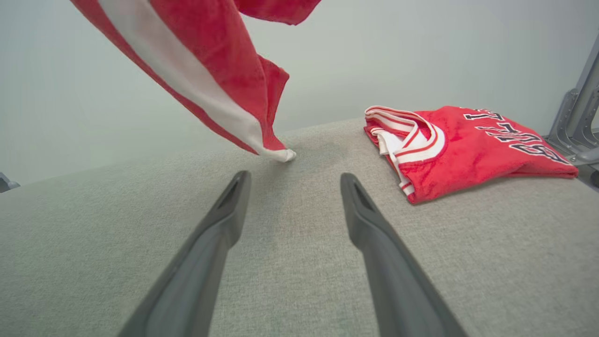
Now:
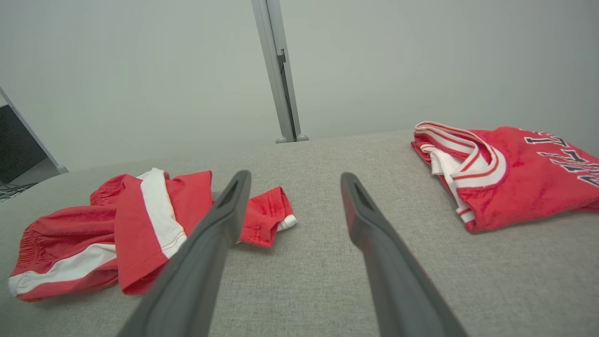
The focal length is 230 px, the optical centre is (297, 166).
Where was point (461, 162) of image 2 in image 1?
[403, 139]
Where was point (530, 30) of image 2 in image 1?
[473, 17]
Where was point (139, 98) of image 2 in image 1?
[91, 103]
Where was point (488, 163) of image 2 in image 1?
[427, 138]
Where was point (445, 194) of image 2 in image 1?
[391, 172]
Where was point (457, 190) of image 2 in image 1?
[399, 166]
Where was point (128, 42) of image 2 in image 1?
[74, 45]
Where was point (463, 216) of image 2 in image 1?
[405, 189]
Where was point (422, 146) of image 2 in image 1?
[372, 129]
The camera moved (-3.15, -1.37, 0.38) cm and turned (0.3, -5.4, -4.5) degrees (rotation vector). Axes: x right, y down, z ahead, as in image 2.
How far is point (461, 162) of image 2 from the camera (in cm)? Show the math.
Match in image 1: (403, 139)
Lens distortion: small
Corrected for the turn = (403, 139) rotated by (-0.3, 5.4, 4.5) degrees = (432, 149)
Disparity in x = 432 − 461 = -29 px
Pixels from centre = 432 − 297 = 135 px
Depth = (focal length × move right − pixels from centre × move ahead) ÷ disparity = (230 × (-3.15) − 135 × 0.38) ÷ (-29) = (-724.5 − 51.3) ÷ (-29) = -775.8 ÷ (-29) = 26.8 cm
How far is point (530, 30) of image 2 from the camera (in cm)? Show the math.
Match in image 1: (473, 17)
Lens distortion: too large to triangulate
Depth ≈ 52.7 cm
